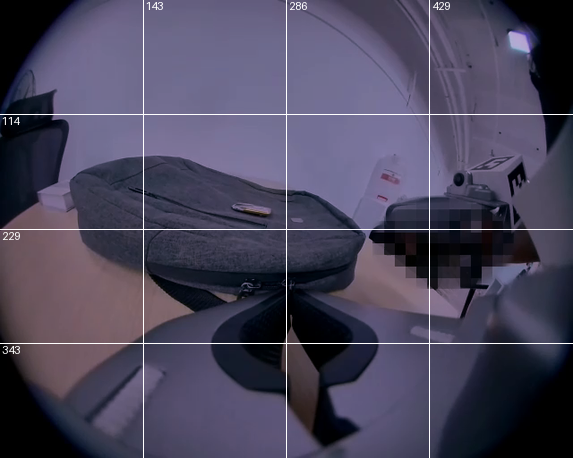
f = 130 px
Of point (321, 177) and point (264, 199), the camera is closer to point (264, 199).
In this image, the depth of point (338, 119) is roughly 79.4 centimeters.
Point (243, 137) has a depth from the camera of 66.0 centimeters.
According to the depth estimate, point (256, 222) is 19.5 centimeters from the camera.
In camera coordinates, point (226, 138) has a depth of 63.0 centimeters.
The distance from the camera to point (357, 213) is 136.5 centimeters.
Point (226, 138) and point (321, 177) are 70.9 centimeters apart.
